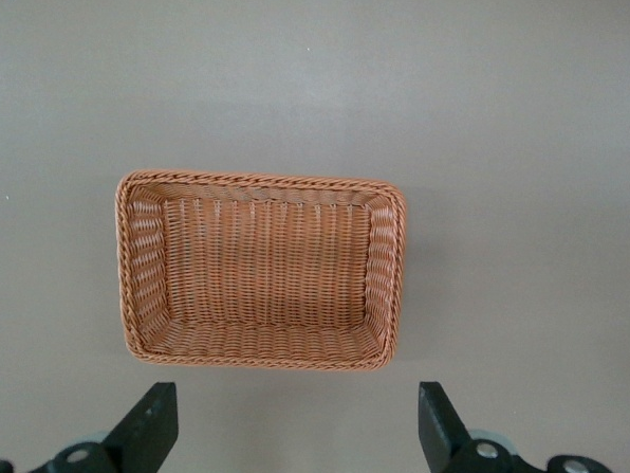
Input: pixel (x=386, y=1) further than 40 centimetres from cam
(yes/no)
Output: yes
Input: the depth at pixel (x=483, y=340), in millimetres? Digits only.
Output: 568
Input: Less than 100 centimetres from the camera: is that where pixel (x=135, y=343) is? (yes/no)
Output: yes
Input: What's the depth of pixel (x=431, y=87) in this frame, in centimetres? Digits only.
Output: 51.0
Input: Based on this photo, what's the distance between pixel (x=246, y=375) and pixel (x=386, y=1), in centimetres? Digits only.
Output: 51.6
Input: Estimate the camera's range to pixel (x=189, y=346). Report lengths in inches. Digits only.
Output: 20.9
